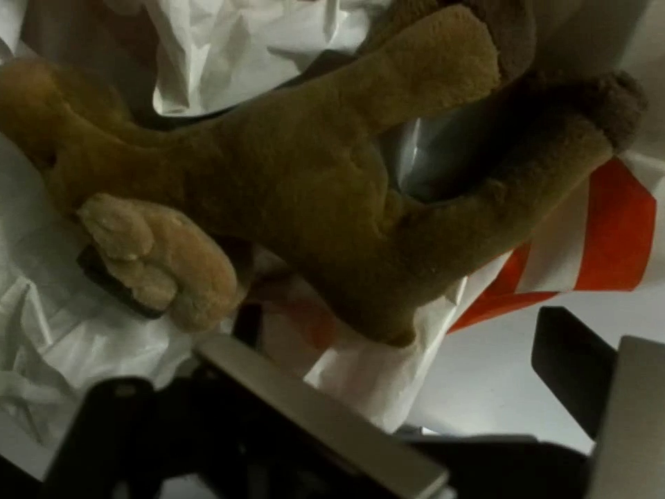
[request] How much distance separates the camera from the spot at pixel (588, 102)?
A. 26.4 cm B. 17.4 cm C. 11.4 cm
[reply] B.
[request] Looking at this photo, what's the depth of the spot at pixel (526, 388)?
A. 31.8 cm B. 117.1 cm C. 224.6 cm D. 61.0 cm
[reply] A.
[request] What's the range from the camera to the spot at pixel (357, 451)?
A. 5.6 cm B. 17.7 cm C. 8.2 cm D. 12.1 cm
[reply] C.
